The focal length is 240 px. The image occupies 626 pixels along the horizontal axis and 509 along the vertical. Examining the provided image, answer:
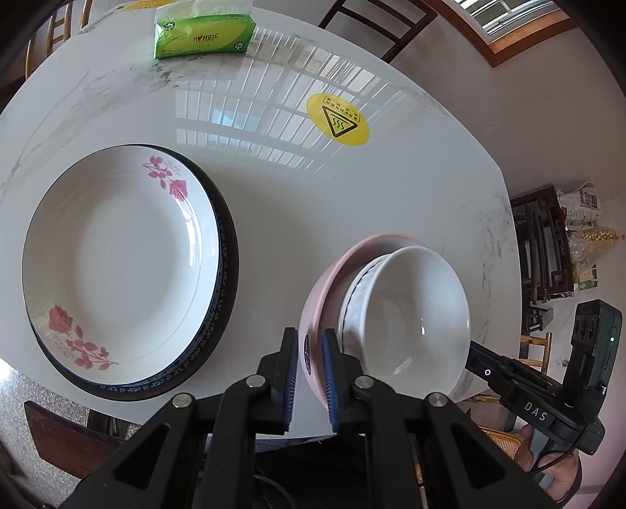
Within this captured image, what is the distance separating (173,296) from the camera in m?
0.15

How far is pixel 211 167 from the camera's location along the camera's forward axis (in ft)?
0.64

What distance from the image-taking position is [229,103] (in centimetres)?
21.2

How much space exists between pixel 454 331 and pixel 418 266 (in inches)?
2.59

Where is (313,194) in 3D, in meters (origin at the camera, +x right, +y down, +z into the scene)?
(0.005, -0.078, 0.237)

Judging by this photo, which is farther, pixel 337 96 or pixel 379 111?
pixel 379 111

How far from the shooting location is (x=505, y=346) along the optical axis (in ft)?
1.36

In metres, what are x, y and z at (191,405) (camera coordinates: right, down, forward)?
(-0.039, 0.044, 0.064)

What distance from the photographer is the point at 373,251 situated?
15.6cm

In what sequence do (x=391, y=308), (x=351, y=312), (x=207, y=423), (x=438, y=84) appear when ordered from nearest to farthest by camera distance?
(x=207, y=423) → (x=351, y=312) → (x=391, y=308) → (x=438, y=84)

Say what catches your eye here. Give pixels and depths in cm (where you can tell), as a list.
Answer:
- plain white bowl [411,313]: 17.6 cm
- dark-rimmed plate [229,251]: 16.5 cm
- pink bowl [313,298]
- ribbed bowl [358,298]: 13.0 cm
- bench [274,196]: 21.9 cm
- rose-patterned plate [117,255]: 14.1 cm

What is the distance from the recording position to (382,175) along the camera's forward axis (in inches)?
11.36

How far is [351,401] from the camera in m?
0.07

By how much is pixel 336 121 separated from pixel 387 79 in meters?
0.26

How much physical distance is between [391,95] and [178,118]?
38.5 centimetres

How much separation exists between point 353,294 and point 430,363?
98 mm

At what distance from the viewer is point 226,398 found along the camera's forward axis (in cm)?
6.7
